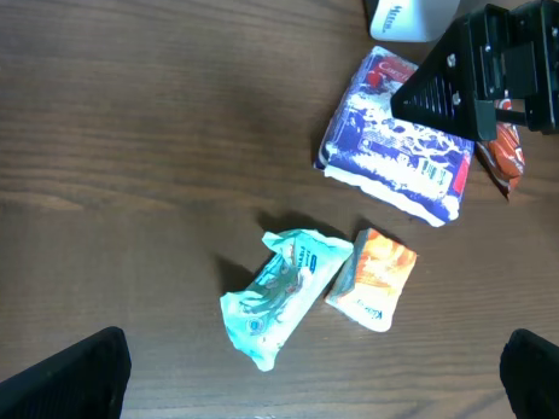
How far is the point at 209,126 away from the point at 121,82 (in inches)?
3.47

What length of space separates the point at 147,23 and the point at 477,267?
0.40 metres

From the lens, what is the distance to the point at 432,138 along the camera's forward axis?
1.070 ft

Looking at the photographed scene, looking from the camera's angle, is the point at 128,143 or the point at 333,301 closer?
the point at 333,301

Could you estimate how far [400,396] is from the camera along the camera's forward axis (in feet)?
1.07

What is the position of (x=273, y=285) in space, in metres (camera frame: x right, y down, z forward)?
(-0.004, 0.060, 0.312)

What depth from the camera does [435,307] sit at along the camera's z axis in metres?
0.35

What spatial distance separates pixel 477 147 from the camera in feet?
1.32

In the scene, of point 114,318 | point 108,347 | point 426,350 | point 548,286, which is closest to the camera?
point 108,347

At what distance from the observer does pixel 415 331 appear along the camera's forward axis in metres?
0.34

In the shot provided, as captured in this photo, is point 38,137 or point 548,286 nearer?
point 38,137

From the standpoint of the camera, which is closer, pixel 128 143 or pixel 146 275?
pixel 146 275

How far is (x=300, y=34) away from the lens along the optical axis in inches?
16.20

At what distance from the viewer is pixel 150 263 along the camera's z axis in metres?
0.33

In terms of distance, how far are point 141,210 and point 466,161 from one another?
0.28 metres

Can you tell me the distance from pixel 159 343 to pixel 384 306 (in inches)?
7.14

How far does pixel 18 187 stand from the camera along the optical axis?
0.33 meters

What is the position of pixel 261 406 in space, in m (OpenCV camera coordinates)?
(-0.014, 0.156, 0.312)

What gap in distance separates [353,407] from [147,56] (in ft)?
1.20

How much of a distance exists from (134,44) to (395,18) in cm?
25.8

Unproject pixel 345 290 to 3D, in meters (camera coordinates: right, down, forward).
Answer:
(0.054, 0.066, 0.315)

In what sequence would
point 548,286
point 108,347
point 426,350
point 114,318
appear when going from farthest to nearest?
point 548,286
point 426,350
point 114,318
point 108,347

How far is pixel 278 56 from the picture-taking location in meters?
0.40
